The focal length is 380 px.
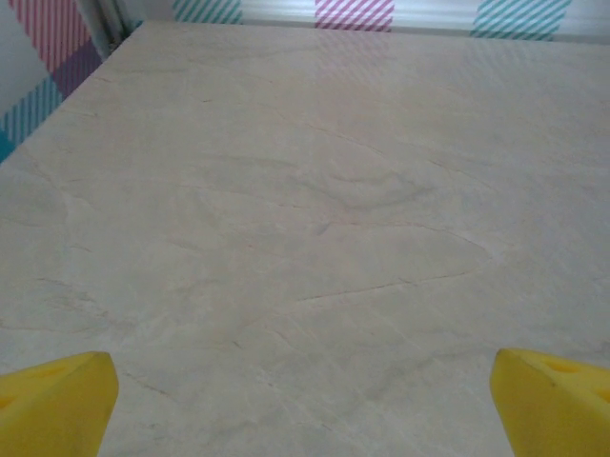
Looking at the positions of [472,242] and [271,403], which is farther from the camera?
[472,242]

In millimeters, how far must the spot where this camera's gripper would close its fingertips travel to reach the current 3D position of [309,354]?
100

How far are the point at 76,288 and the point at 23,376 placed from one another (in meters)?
0.16

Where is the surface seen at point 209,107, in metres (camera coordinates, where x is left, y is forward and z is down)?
(0.079, 0.327, -0.107)

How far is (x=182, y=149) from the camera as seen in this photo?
0.959 ft

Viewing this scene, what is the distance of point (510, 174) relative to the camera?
0.27m

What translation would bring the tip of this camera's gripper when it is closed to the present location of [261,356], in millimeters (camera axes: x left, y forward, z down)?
(20, 96, 29)

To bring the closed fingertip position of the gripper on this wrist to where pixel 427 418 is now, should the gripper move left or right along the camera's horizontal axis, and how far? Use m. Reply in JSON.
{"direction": "right", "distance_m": 0.057}

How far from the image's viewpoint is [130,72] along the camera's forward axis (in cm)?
36.8

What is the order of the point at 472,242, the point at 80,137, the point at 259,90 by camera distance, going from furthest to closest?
the point at 259,90 > the point at 80,137 > the point at 472,242

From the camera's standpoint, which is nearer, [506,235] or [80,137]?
[506,235]

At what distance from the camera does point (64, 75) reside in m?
0.42

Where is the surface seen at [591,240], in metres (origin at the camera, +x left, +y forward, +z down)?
(-0.180, 0.228, 0.007)

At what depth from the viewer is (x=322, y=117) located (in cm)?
31.3

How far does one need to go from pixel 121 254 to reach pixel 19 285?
5.9 cm

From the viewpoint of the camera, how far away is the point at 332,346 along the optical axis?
19.1 cm

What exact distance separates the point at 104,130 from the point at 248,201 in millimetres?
153

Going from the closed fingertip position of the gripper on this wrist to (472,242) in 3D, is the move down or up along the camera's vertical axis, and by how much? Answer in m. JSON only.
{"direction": "up", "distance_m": 0.027}

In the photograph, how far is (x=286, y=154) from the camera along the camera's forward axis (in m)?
0.28

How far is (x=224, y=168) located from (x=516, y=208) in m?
0.20

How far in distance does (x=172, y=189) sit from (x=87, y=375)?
0.645 ft

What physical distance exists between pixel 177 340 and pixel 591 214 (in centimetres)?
26.6

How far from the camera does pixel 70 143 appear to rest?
301mm

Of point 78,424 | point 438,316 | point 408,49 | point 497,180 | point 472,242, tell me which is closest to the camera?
point 78,424

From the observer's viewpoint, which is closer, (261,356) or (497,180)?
(261,356)

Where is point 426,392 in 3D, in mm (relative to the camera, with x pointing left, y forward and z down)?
(-60, 176, 77)

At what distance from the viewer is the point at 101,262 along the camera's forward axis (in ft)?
0.74
